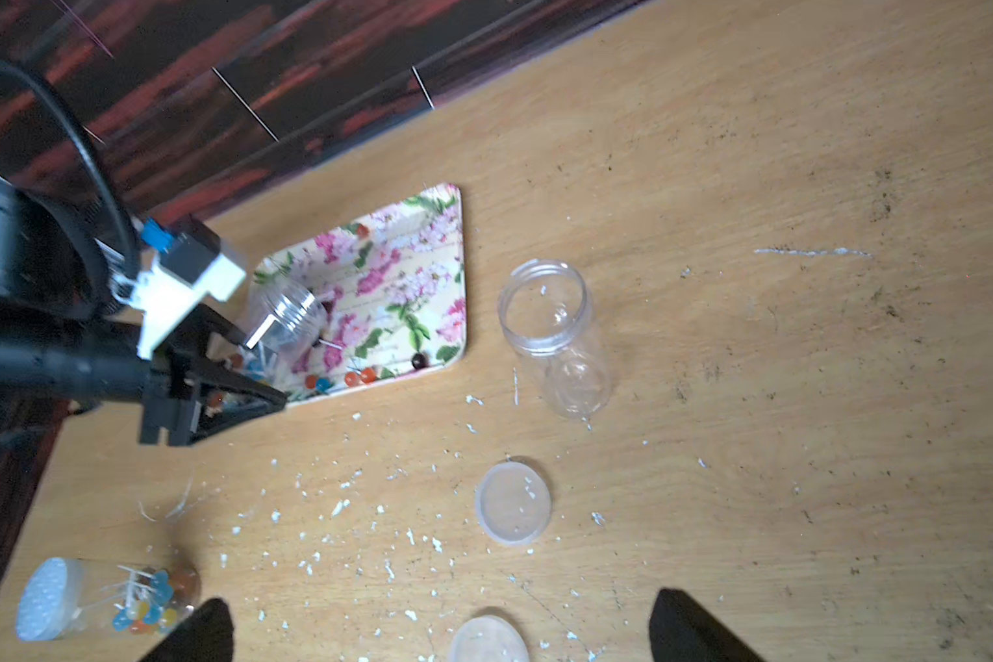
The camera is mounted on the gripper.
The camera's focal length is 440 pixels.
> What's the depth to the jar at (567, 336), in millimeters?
Approx. 237 millimeters.
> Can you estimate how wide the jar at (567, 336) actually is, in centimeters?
Approx. 4.7 centimeters.
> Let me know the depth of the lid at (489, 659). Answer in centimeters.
Approx. 29.1 centimeters.
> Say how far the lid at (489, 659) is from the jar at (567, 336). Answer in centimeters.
Approx. 20.7 centimeters.
